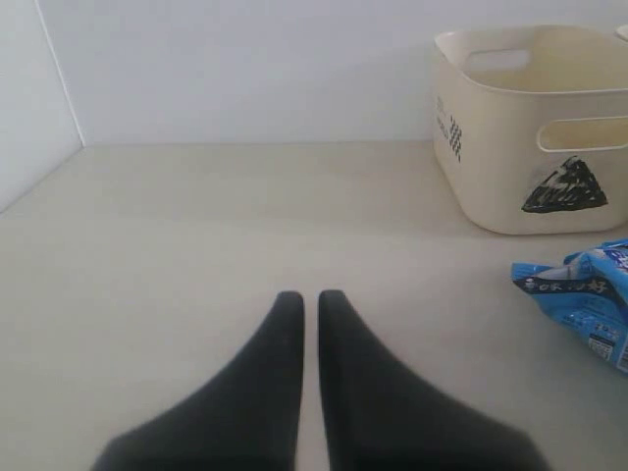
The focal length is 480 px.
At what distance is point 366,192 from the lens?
0.542 meters

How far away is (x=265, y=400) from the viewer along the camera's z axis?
2.68 inches

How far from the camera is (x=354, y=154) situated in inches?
24.99

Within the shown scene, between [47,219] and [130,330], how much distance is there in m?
0.232

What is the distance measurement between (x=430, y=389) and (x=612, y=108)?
374 mm

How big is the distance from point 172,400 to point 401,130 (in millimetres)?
461

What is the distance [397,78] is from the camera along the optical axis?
61.6cm

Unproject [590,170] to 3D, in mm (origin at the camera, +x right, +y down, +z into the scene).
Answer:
(228, -36, 399)

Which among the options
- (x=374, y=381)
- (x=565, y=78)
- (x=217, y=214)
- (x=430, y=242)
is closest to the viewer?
(x=374, y=381)

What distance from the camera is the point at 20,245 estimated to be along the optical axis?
49.0 cm

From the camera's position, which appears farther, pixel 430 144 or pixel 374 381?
pixel 430 144

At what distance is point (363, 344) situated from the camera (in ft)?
0.288

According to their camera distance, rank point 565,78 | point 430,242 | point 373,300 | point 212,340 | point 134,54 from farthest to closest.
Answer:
point 134,54
point 565,78
point 430,242
point 373,300
point 212,340

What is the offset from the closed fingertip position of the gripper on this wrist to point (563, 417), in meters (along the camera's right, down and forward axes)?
(0.149, 0.090, 0.173)

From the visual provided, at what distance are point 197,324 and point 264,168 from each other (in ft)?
0.908

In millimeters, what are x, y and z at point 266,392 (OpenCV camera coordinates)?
(-7, 26, 71)

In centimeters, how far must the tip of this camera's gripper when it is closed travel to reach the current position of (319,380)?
1.1

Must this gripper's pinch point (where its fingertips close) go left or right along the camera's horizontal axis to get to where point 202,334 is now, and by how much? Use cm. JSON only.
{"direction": "left", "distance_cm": 8.5}

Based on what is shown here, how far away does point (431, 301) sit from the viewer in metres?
0.385

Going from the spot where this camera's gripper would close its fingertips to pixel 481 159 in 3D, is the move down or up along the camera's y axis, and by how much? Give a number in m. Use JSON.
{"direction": "up", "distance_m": 0.079}

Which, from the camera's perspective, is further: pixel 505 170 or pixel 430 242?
pixel 430 242

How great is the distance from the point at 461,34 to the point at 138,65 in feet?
1.333

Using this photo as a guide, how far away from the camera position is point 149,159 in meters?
0.658

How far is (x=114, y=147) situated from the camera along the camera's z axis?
0.700 m

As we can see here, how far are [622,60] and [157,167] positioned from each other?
0.537m

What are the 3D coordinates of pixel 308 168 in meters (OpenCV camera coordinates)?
(-0.004, -0.057, 0.605)

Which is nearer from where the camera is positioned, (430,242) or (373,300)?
(373,300)
